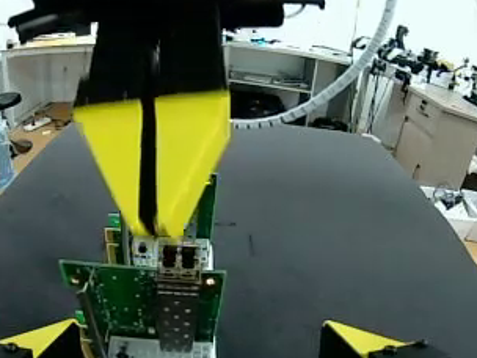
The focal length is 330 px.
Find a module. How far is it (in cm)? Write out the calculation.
Location: (146, 316)
Edges: (79, 302), (223, 288)
Size in the image = √((223 - 79)² + (302 - 288)²) = 145 px
Actual size ≈ 5.9 cm
Distance from the camera = focal length · actual size / size in the image = 330 · 5.9 / 145 = 13.4 cm
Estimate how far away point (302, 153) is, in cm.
58.6
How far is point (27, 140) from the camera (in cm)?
232.5
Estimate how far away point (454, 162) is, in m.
1.600
